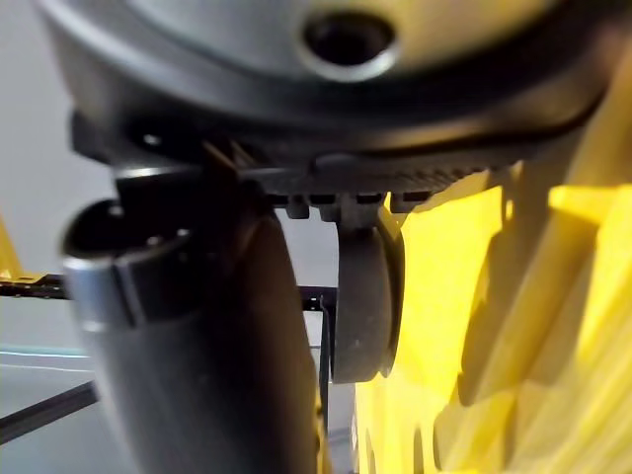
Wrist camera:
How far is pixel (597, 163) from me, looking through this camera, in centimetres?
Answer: approx. 6.6 cm
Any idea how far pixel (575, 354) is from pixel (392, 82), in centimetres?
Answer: approx. 8.7 cm
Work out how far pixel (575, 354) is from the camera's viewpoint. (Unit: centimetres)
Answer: approx. 8.2 cm
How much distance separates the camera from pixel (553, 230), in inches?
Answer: approx. 3.1 in
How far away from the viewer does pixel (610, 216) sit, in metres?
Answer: approx. 0.070 m
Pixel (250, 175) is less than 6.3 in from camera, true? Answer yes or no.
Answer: yes
